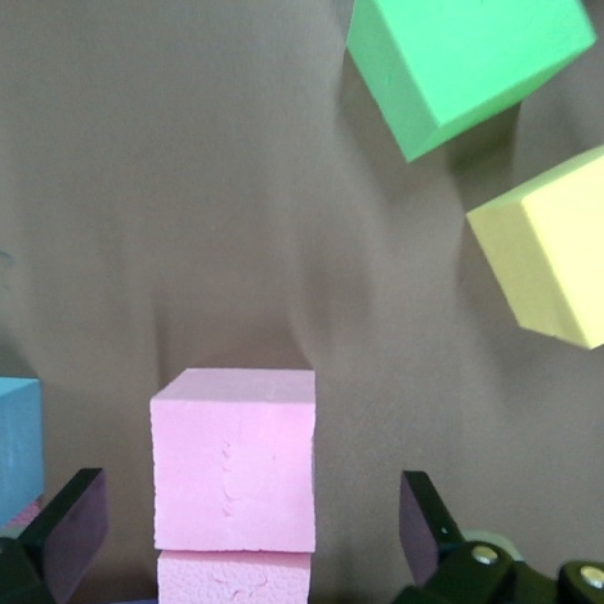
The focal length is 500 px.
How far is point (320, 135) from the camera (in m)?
0.232
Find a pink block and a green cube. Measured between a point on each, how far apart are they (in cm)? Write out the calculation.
Pink block: at (233, 430), depth ≈ 17.2 cm
Green cube: at (444, 61), depth ≈ 17.1 cm
Gap across the image ≈ 14.7 cm
Depth gap = 17.2 − 17.1 = 0.1 cm
Straight-line distance = √(gap across the image² + depth gap²) = √(14.7² + 0.1²) = 14.7 cm
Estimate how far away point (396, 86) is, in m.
0.194
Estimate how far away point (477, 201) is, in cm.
23.2
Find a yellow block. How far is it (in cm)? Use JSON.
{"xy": [587, 244], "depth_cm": 17.3}
